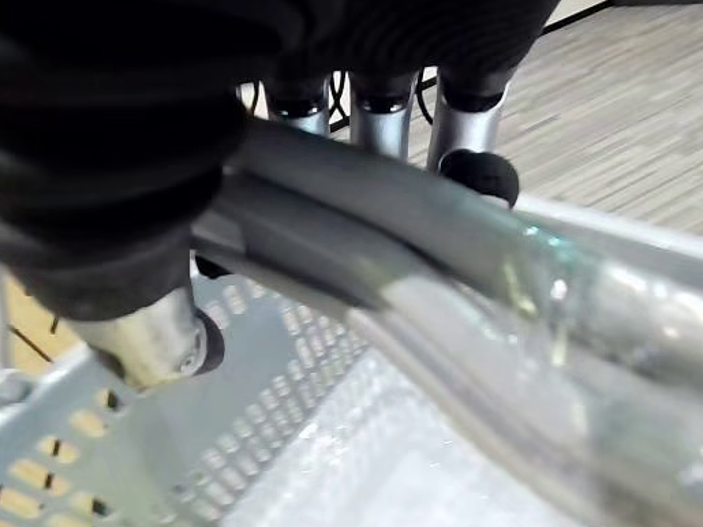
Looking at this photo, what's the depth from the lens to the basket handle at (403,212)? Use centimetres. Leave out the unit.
8.3

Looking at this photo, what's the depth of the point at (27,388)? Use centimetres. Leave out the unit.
16.6

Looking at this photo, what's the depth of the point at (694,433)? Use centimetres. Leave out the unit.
6.7

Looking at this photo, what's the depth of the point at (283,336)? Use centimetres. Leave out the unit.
27.3

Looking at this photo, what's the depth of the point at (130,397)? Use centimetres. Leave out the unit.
19.7

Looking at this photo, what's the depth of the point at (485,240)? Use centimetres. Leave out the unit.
8.0

